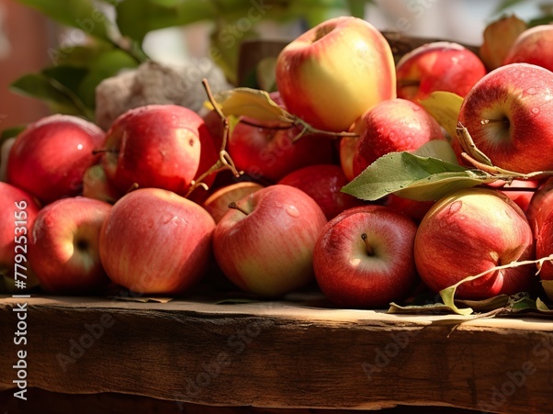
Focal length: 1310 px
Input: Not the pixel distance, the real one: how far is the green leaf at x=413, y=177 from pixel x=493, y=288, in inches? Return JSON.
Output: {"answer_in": 3.3}
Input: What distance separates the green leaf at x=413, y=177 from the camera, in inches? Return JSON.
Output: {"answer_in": 31.5}
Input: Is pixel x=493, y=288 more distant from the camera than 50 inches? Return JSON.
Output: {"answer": false}
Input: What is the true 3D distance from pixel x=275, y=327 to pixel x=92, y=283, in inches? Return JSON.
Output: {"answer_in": 8.0}
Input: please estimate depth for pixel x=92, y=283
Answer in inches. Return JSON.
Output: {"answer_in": 35.3}
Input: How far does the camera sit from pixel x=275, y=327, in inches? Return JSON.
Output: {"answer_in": 29.8}
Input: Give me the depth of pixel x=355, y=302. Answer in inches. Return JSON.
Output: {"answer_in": 31.6}
